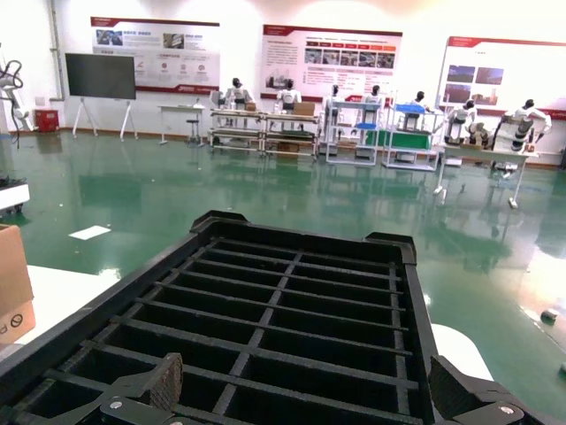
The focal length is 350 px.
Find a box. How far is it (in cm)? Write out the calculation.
Pixel: (16, 296)
Opposite edges: (17, 227), (17, 339)
Span in pixels = 339 − 227 = 112 px
Physical span ≈ 16.5 cm
Distance from the camera = focal length × physical span / span in pixels = 350 × 16.5 / 112 = 51.6 cm
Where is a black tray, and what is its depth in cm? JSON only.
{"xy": [294, 327], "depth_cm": 39.1}
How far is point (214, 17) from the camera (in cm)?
623.3
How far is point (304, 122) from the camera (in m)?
5.982
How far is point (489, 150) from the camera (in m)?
4.294
